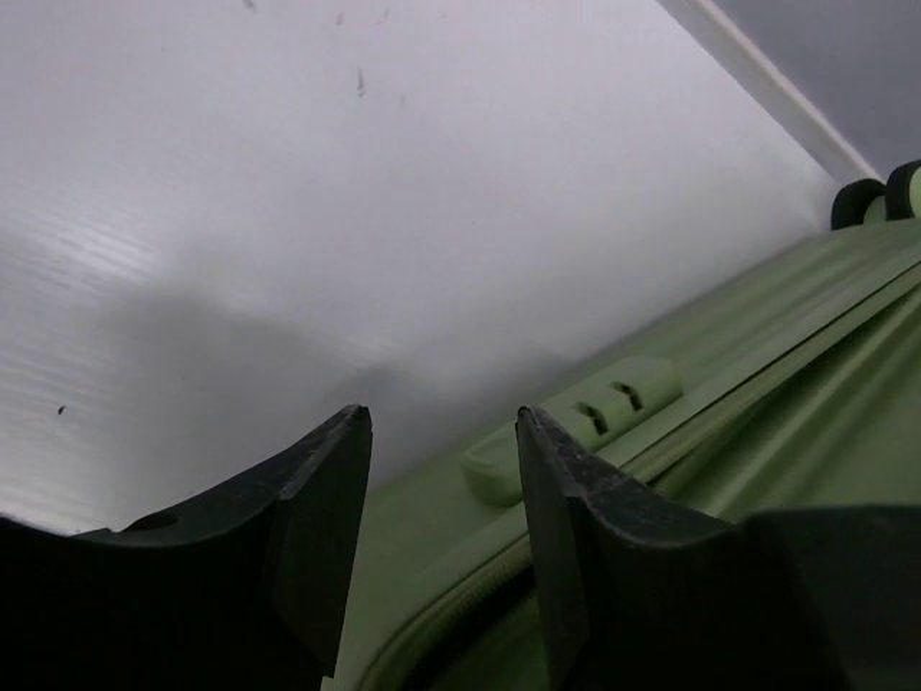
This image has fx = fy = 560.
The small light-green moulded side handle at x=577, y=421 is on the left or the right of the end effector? With the gripper as reference, the small light-green moulded side handle at x=577, y=421 sits to the right.
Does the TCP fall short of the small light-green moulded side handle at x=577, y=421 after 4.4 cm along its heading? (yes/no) no
